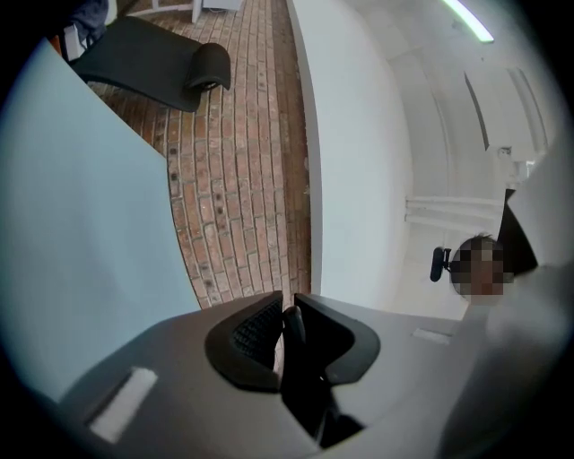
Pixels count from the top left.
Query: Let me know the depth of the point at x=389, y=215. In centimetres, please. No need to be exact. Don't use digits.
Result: one hundred nine centimetres
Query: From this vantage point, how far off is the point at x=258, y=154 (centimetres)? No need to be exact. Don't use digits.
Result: sixty-one centimetres
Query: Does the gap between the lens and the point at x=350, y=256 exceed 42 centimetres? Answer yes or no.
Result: yes
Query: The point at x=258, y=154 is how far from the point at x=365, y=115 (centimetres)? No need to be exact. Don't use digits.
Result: eighty-five centimetres
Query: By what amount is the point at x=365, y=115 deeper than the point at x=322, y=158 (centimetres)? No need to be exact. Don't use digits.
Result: twelve centimetres
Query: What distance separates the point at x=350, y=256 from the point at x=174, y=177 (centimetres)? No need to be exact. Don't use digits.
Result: one hundred seven centimetres
